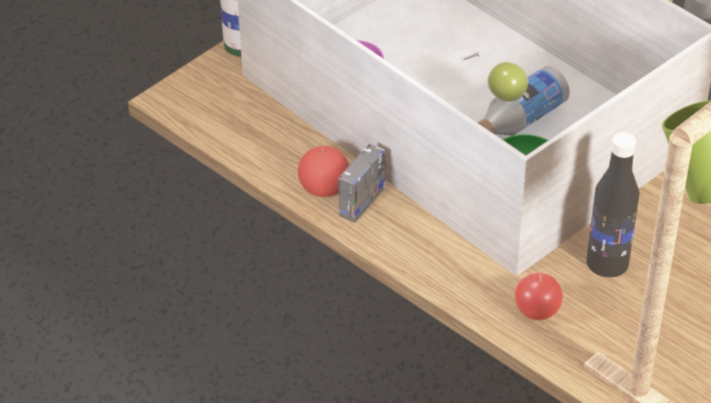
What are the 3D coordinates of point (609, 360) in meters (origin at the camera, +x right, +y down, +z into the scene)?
(0.336, 0.210, 2.208)

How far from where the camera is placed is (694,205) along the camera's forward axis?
2434mm

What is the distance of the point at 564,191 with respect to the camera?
2.303 meters

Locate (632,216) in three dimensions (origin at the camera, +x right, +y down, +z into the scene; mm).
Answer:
(375, 20, 2260)

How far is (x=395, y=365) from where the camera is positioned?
3.064 metres

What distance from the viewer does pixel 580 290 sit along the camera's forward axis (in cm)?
231.6

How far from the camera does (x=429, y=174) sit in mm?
2379

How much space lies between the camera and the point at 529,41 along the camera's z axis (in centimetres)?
270.6

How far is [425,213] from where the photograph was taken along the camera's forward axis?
2427 millimetres

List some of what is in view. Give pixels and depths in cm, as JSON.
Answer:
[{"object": "bottle", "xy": [530, 105], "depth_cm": 251.3}]

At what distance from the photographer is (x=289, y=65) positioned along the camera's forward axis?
2.531m

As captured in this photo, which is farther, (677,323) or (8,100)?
(8,100)

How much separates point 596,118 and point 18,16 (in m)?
1.939

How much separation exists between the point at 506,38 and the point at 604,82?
191mm

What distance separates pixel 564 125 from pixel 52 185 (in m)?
1.279

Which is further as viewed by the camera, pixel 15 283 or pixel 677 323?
pixel 15 283

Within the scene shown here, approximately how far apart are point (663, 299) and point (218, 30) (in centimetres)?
193.8

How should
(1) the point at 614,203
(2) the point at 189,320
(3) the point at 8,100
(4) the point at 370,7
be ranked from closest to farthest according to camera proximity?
(1) the point at 614,203, (4) the point at 370,7, (2) the point at 189,320, (3) the point at 8,100
